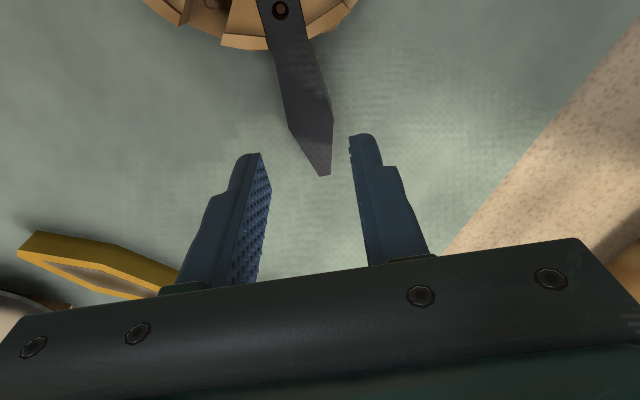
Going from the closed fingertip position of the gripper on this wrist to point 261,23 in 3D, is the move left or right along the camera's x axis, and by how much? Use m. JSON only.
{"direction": "left", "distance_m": 0.019}

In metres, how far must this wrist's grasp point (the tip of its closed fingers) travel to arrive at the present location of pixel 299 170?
0.050

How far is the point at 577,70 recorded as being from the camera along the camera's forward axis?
0.564ft

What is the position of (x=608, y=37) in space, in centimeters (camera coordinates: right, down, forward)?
(13.3, -7.5, 16.4)

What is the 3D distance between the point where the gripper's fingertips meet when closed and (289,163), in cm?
4.9

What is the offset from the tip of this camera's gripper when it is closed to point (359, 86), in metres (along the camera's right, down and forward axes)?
(0.024, -0.041, 0.023)

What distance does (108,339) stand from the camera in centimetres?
6.4

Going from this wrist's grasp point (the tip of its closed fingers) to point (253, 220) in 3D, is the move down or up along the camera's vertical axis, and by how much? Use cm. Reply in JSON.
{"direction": "down", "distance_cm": 2.2}

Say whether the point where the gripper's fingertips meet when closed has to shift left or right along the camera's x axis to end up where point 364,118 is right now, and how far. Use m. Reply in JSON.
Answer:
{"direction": "right", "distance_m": 0.028}

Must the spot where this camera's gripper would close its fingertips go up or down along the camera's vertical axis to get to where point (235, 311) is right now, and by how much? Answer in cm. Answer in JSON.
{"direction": "down", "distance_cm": 3.5}

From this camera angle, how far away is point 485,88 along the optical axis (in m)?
0.176

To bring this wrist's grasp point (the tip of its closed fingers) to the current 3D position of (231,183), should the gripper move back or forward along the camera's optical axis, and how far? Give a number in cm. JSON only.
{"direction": "back", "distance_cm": 2.2}

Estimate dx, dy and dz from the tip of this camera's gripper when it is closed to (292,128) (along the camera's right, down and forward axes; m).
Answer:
(-0.008, -0.019, 0.016)

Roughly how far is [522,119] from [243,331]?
0.185 m

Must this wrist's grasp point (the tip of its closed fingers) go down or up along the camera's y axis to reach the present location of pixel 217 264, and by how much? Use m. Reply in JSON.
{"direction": "down", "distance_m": 0.033}

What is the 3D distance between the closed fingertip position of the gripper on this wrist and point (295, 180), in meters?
0.055

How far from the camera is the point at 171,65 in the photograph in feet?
0.551

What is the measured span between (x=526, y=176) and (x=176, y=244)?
228 mm

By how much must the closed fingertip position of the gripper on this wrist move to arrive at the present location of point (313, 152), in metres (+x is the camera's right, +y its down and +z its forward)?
(0.002, -0.008, 0.023)

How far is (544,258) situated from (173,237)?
0.215 metres
